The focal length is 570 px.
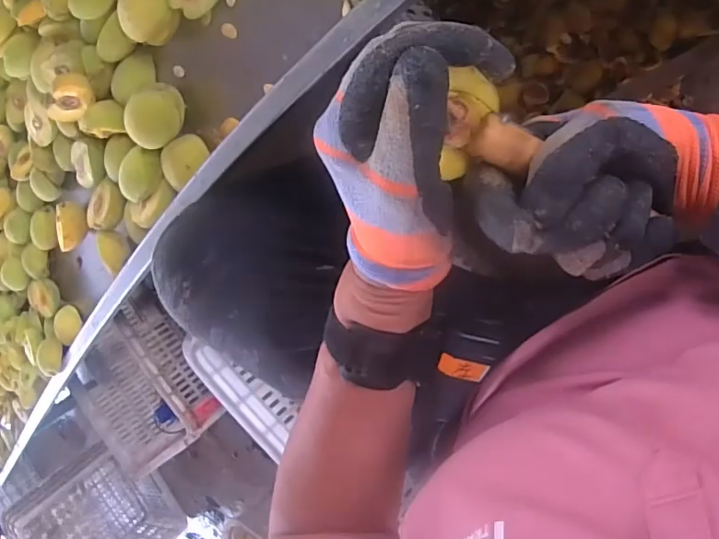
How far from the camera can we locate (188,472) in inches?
64.70

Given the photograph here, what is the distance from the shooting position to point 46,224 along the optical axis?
0.722 metres

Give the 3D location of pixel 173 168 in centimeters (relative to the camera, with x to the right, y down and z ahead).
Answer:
(-18.2, -9.6, 52.1)

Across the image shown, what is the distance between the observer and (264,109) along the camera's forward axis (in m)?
0.422

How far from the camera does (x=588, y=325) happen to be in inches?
12.29

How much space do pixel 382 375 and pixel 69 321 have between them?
66.1cm

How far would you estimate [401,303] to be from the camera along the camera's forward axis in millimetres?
296

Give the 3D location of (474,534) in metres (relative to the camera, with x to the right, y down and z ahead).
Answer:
(0.041, 0.104, 0.201)

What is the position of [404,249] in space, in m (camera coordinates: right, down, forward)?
(0.021, -0.009, 0.266)

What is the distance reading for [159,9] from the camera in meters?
0.468

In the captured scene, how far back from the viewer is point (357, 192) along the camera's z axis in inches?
10.10

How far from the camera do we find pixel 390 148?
0.775 ft

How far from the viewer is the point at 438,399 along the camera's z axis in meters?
0.345
